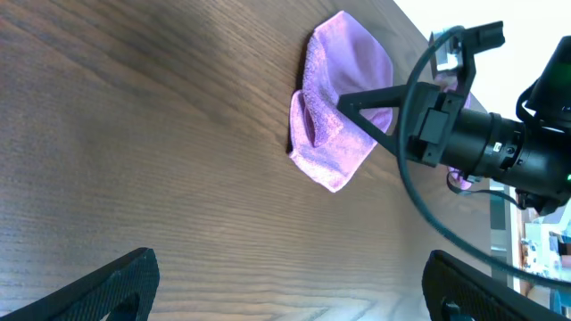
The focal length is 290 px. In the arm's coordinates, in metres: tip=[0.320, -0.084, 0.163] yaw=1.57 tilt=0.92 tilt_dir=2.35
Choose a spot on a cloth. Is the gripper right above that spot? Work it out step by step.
Cloth: at (348, 61)
Where the gripper would land: (130, 226)
Gap right in the image ~ 0.260 m
Gap up in the image ~ 0.220 m
Image right, in the arm's axes = (cos(yaw), sin(yaw)) = (cos(1.57), sin(1.57)) = (0.001, 1.000)
Image up, in the arm's axes = (-sin(yaw), cos(yaw)) = (-1.000, 0.001)
Move = gap right * image right + gap up * image up = 0.260 * (0.001, 1.000) + 0.220 * (-1.000, 0.001) = (-0.220, 0.260) m
New position = tip + move = (0.320, -0.084) + (-0.220, 0.260) = (0.100, 0.176) m
Length of the move = sqrt((-0.220)**2 + 0.260**2) = 0.341 m
Lined up (within 0.02 m)? 0.341 >= 0.02, so no
